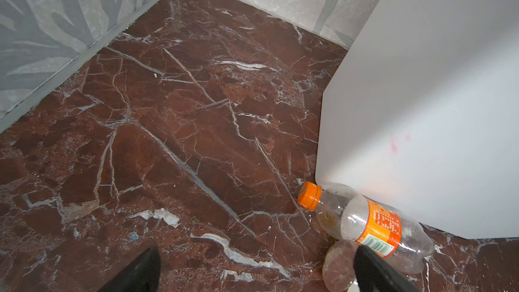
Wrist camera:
Question: As seen in the frame, on which horizontal side of the fingertips is the round orange bottle cap at column 310, row 191?
Answer: right

Question: Is the end effector's horizontal position to the right of the white label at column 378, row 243? Answer yes or no.
Answer: No.

Question: Does 7 in of forward motion overshoot the round orange bottle cap at column 310, row 191, in terms of where the gripper's fingertips end up? Answer yes or no.
Answer: Yes.

Question: To head to the round orange bottle cap at column 310, row 191, should the white label move down or up in the image?
Answer: up

